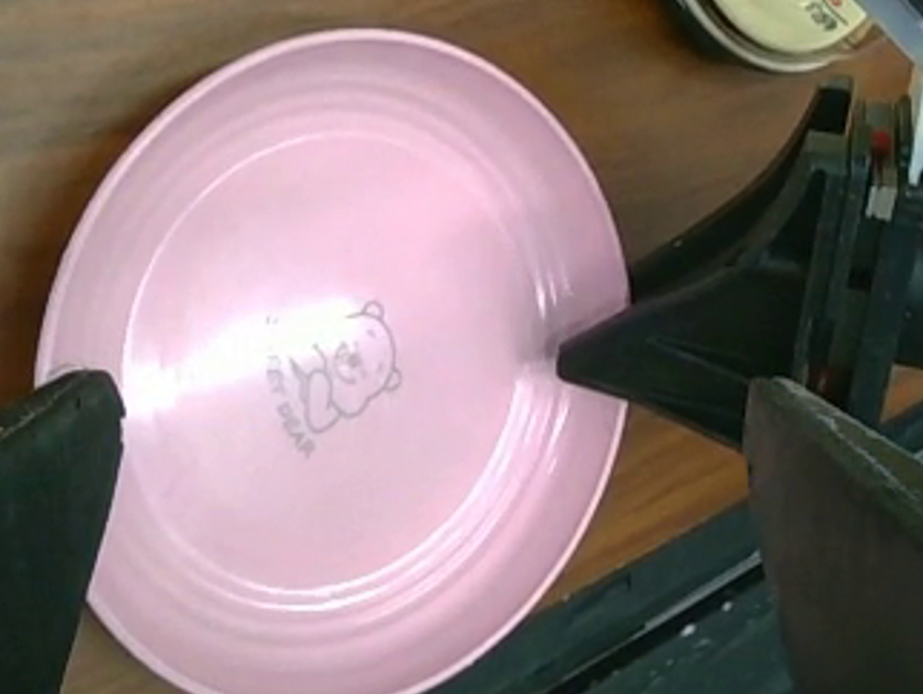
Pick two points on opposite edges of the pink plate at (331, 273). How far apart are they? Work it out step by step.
True size ~ 19.6 cm
Edges: (270, 48), (415, 691)
Size in pixels = sqrt((415 - 270)**2 + (691 - 48)**2) = 659 px
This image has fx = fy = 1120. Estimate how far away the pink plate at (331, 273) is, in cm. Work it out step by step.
Distance = focal length * true size / size in pixels = 1120 * 19.6 / 659 = 33.3 cm
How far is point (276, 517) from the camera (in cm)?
33.2
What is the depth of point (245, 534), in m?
0.324
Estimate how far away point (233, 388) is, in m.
0.322
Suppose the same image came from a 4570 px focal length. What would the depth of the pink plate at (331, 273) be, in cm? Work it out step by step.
Distance = focal length * true size / size in pixels = 4570 * 19.6 / 659 = 135.9 cm
